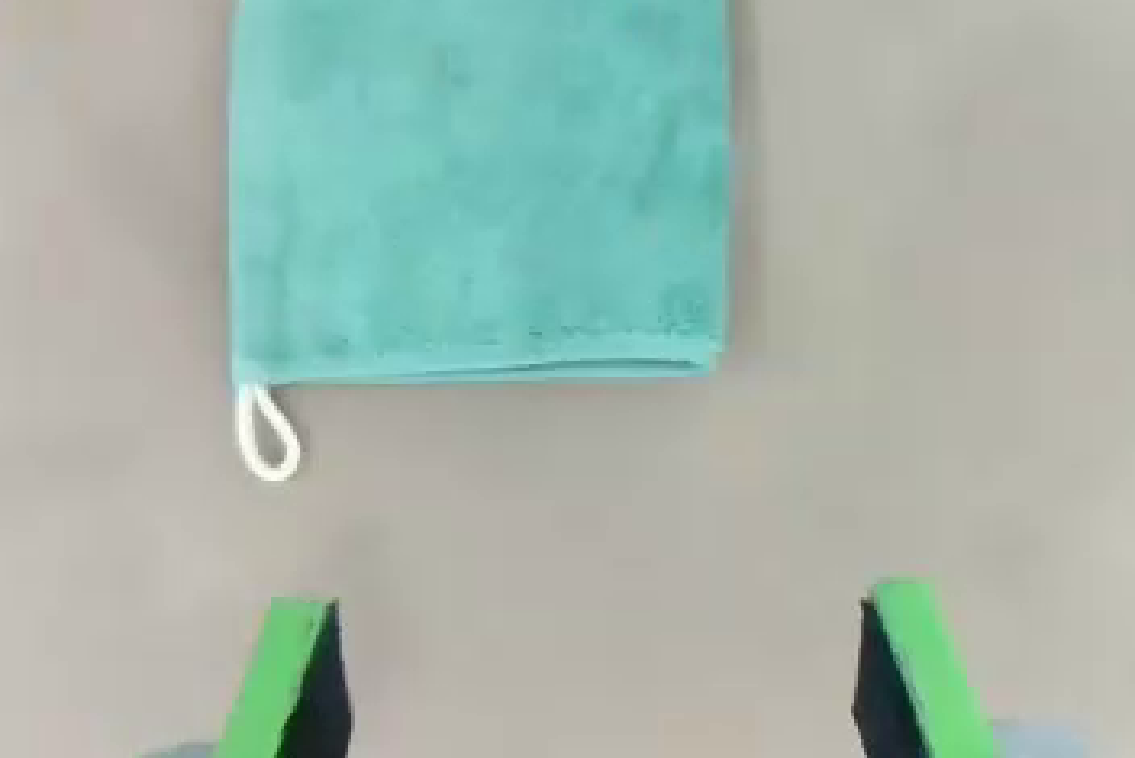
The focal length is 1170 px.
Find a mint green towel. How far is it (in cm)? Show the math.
Position in the image: (482, 124)
Edges: (236, 17), (723, 17)
Span in the image = 723 - 236 = 487 px
Actual span ~ 17.8 cm
Distance = focal length * actual span / span in the image = 1170 * 17.8 / 487 = 42.8 cm
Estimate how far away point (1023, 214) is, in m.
0.395
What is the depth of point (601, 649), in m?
0.368
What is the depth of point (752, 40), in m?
0.409
